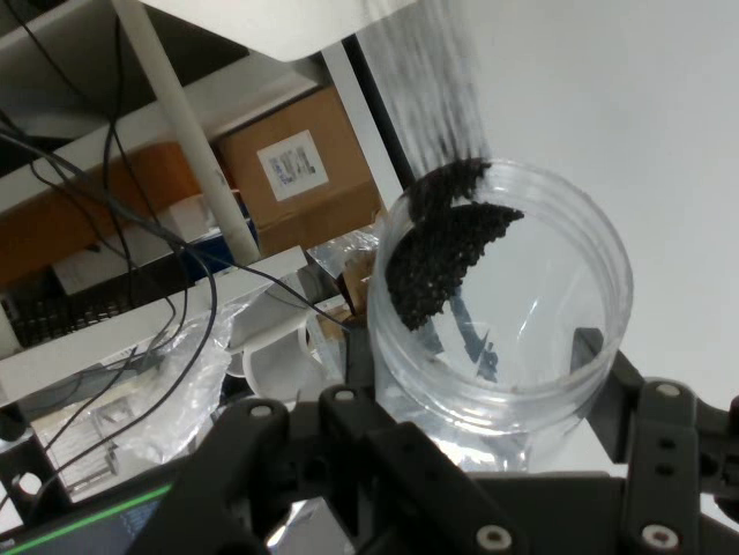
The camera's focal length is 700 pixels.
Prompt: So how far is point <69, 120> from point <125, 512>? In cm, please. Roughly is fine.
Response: 95 cm.

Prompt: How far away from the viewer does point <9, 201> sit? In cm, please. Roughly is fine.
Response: 113 cm.

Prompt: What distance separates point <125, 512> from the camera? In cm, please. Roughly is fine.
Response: 86 cm.

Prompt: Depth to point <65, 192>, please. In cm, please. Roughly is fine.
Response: 114 cm.

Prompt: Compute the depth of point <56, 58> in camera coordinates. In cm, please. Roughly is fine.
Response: 119 cm.

